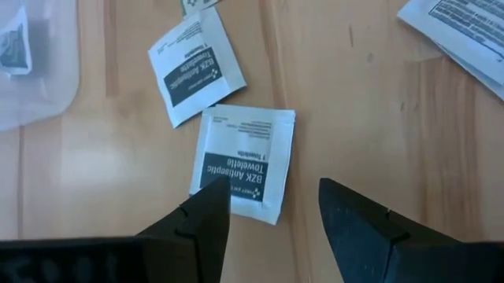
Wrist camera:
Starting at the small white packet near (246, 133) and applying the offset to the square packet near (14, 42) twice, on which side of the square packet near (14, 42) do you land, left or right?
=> Left.
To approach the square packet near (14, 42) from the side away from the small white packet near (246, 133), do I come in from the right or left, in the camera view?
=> Left.
